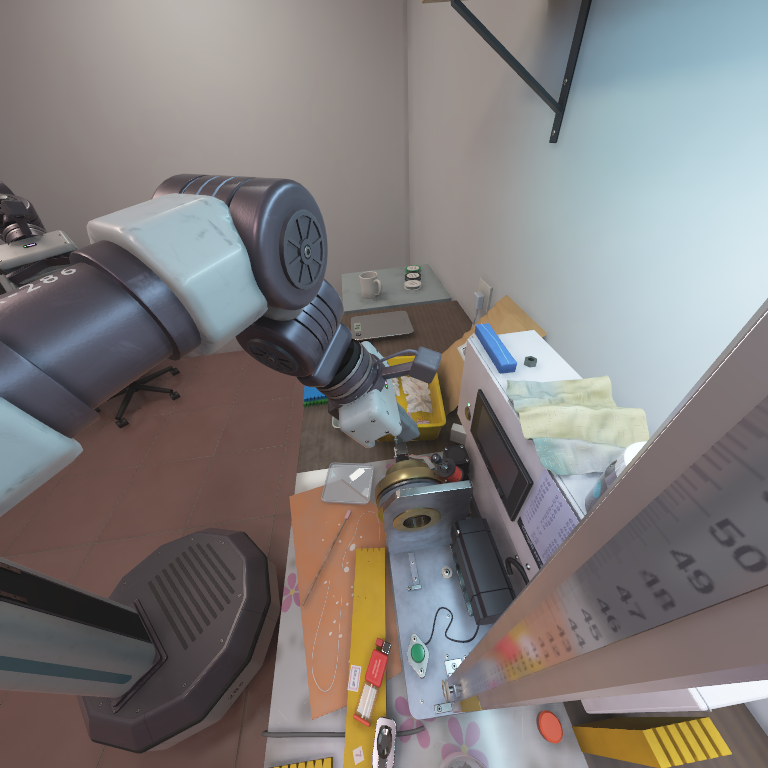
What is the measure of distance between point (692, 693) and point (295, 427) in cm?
174.7

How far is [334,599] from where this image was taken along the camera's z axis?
0.471 metres

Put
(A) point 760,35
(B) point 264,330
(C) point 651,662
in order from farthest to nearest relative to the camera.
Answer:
(A) point 760,35, (B) point 264,330, (C) point 651,662

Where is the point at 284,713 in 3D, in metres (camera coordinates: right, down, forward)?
(-0.130, 0.430, 0.383)

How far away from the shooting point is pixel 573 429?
0.932 ft

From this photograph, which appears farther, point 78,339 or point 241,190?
point 241,190

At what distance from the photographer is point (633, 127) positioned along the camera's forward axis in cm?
40.6

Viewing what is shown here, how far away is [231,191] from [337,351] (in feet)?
0.478

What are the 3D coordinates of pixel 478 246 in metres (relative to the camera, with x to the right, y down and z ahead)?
(0.307, -0.446, 0.953)

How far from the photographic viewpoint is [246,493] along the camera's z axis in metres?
1.453

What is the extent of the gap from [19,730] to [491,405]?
1.718 meters

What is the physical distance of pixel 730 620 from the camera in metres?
0.043

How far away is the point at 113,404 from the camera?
2.037 meters

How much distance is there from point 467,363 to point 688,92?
393mm

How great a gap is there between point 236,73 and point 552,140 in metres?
1.729

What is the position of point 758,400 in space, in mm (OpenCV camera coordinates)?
(46, 2, 36)

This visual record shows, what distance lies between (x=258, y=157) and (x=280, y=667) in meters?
2.159

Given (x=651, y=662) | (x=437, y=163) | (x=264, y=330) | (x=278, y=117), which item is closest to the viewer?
(x=651, y=662)

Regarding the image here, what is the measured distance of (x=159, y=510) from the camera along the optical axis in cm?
141.8

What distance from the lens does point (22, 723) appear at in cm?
91.5

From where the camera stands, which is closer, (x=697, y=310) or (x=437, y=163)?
(x=697, y=310)

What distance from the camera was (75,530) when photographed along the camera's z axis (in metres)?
1.373

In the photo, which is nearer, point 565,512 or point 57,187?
point 565,512
